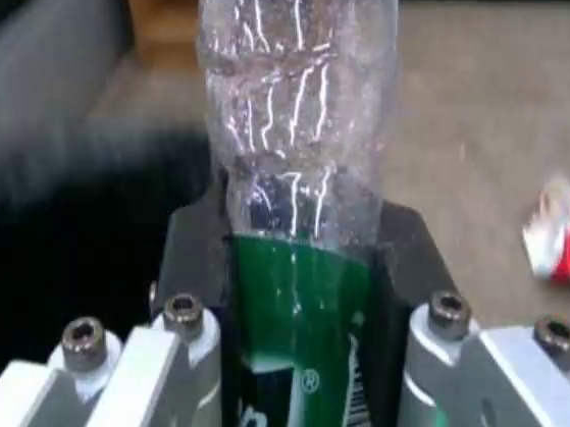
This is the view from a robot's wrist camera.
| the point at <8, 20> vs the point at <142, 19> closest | the point at <8, 20> |
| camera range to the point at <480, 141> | 83 cm |
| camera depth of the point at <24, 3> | 79 cm |
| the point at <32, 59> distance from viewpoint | 79 cm |
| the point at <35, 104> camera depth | 79 cm |
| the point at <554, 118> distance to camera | 86 cm |
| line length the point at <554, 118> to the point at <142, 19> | 78 cm |
